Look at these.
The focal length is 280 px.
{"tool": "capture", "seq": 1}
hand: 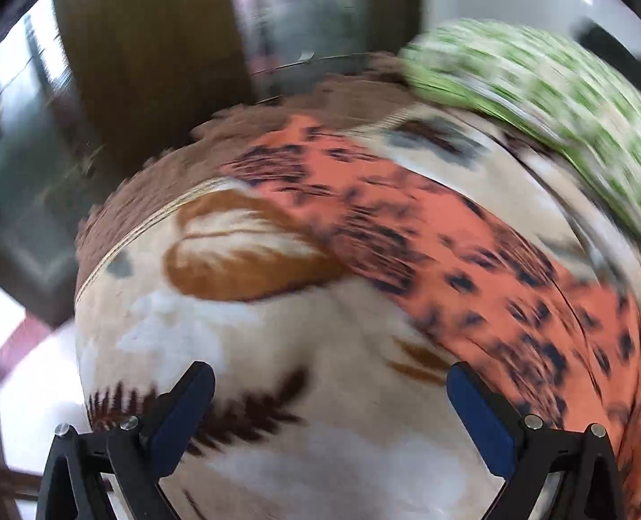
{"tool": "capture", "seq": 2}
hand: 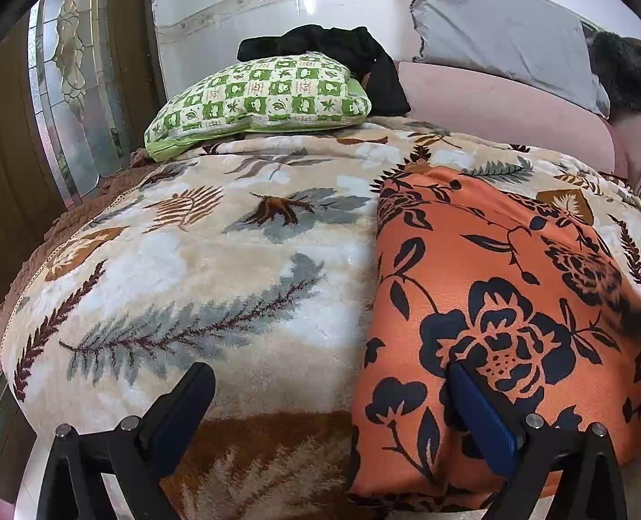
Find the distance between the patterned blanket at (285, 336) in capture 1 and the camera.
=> Around 17.0 cm.
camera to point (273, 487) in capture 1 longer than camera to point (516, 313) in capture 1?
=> No.
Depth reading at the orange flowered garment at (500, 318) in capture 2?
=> 9.7 cm, roughly.
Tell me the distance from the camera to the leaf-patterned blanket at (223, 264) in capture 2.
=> Approximately 22.0 cm.
